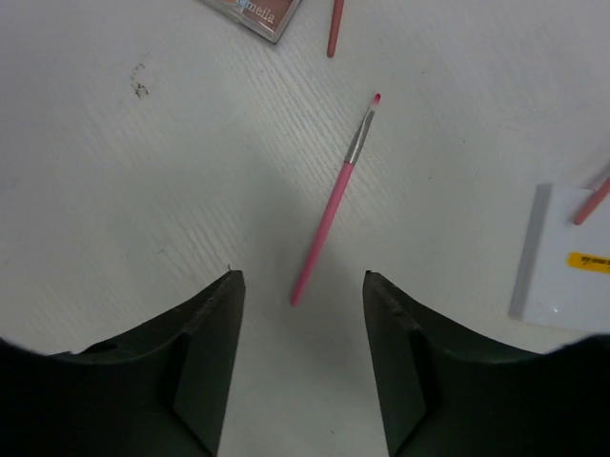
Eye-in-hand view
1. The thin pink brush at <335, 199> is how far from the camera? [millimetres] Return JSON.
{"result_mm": 197}
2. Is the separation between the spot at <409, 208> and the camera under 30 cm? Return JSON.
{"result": true}
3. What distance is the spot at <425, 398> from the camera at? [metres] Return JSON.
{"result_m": 0.069}
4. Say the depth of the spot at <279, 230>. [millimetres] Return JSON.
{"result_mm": 198}
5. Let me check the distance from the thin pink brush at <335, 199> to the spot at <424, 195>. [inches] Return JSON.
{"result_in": 1.9}
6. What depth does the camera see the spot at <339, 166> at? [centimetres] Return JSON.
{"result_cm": 19.6}
